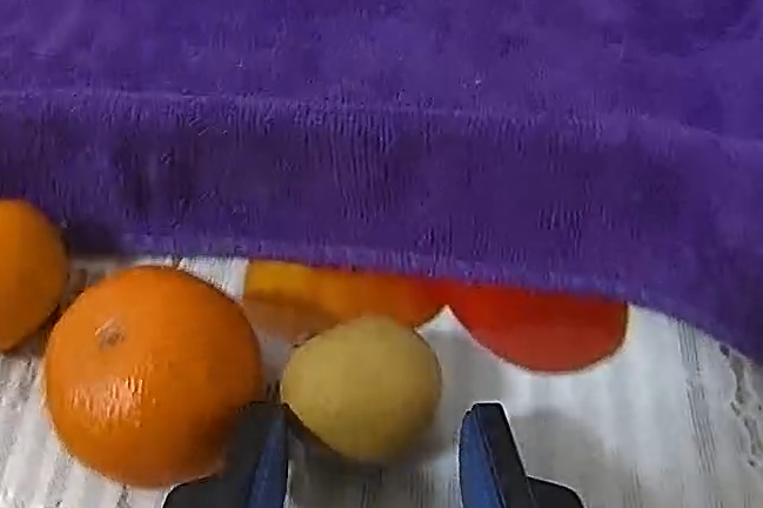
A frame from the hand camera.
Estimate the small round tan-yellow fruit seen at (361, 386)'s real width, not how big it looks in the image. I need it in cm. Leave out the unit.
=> 2.4
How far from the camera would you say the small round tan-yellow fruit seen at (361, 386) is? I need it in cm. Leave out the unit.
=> 11.5
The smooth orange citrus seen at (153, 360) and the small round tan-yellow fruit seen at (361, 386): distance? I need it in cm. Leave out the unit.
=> 3.4
